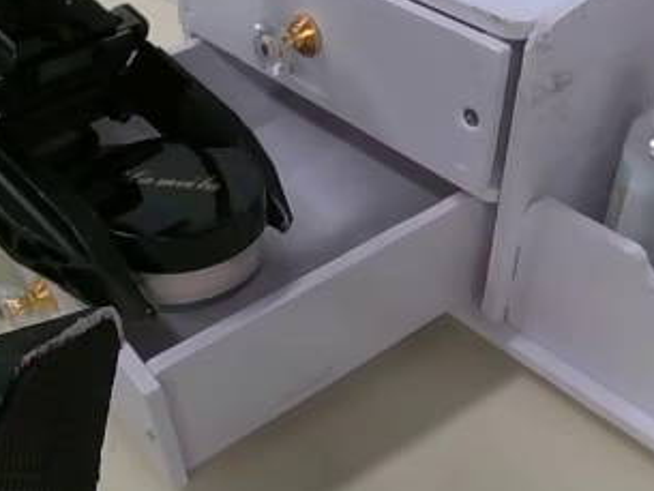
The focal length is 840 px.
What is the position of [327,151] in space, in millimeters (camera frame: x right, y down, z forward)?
(0, -37, 334)

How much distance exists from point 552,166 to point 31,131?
0.487 ft

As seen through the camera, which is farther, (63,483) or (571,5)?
(571,5)

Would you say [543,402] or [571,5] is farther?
[543,402]

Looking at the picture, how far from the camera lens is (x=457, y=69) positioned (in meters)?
0.230

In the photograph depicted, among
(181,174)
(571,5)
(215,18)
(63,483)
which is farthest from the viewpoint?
(215,18)

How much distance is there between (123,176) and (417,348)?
0.114 metres

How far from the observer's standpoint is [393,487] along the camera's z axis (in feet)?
0.821

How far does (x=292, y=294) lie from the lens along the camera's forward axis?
0.228m

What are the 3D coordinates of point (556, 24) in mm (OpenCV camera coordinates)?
(57, -55, 211)

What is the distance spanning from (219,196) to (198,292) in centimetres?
3.0

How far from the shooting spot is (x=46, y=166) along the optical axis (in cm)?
22.6

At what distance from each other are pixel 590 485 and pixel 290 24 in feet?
0.560

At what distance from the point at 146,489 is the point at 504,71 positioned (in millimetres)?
156

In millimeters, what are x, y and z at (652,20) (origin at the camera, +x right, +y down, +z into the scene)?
(93, -65, 240)

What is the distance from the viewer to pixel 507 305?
0.903 ft

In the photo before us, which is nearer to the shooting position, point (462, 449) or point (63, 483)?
point (63, 483)

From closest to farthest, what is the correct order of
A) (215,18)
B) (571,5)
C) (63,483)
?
(63,483)
(571,5)
(215,18)

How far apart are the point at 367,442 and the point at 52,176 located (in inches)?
4.83

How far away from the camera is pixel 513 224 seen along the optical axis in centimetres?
25.1

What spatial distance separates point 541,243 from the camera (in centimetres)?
25.1

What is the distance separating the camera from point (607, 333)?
9.78 inches

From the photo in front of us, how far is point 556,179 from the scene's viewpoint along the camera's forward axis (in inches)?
9.78
